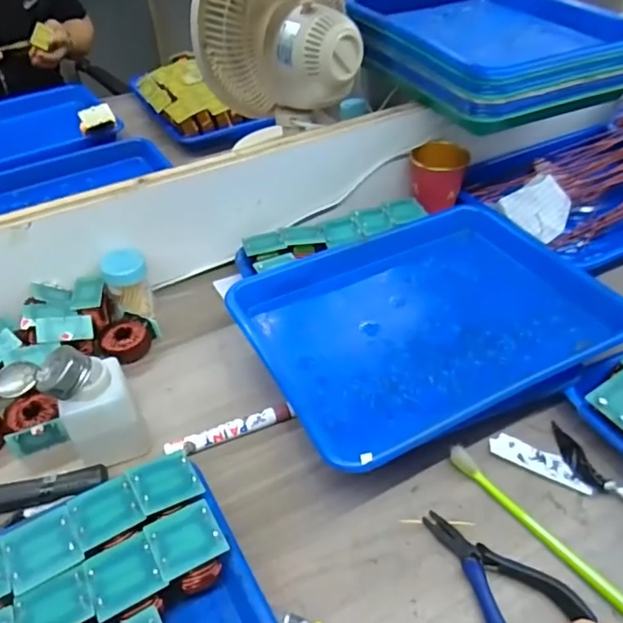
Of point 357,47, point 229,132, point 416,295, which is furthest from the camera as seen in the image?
point 229,132

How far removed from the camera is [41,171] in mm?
854

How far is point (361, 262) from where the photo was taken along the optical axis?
606mm

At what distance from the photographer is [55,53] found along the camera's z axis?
3.510 feet

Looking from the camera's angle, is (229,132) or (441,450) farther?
(229,132)

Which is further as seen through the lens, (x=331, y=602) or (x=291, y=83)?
(x=291, y=83)

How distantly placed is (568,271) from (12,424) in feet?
1.88

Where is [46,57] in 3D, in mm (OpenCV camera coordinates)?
(-516, -492, 1055)

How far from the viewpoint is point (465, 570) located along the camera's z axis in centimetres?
38.2

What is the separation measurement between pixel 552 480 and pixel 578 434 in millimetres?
56

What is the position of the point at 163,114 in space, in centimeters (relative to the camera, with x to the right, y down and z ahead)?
(-25.2, -33.3, 92.4)

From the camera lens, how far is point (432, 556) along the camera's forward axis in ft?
1.30

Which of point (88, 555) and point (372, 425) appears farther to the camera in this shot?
point (372, 425)

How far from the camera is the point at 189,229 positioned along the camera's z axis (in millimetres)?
619

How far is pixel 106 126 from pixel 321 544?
80.3cm

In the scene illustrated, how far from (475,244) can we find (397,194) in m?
0.14

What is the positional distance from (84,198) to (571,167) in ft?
2.12

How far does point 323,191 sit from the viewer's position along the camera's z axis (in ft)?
2.27

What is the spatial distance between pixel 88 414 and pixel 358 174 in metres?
0.46

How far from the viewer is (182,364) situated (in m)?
0.56

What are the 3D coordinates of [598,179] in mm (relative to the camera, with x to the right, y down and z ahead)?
(387, -177, 752)

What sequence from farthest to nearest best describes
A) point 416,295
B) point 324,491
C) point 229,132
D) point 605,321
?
point 229,132, point 416,295, point 605,321, point 324,491

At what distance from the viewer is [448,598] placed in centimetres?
37.4
